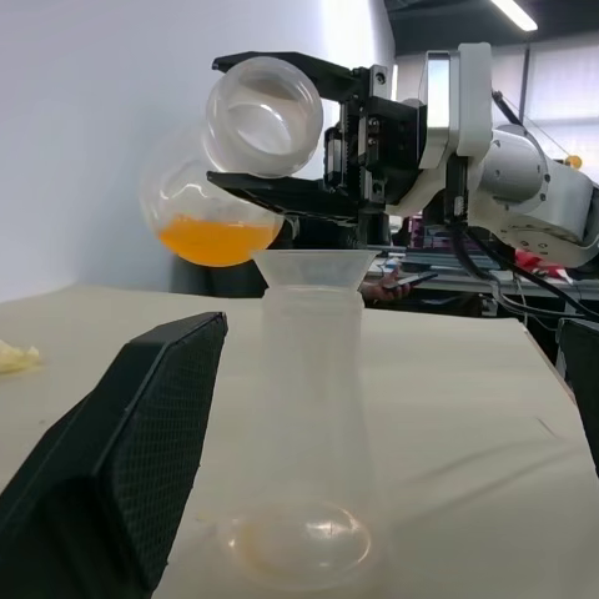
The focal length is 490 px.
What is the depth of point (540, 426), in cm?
40.8
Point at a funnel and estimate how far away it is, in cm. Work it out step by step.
Position in the image: (340, 268)
Edges: (260, 269), (366, 269)
Span in the image = 366 - 260 = 106 px
True span: about 4.2 cm
Depth = focal length * true span / span in the image = 490 * 4.2 / 106 = 19.4 cm
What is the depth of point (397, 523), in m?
0.266
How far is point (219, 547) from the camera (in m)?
0.236
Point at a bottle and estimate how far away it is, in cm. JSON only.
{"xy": [328, 521], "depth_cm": 26.3}
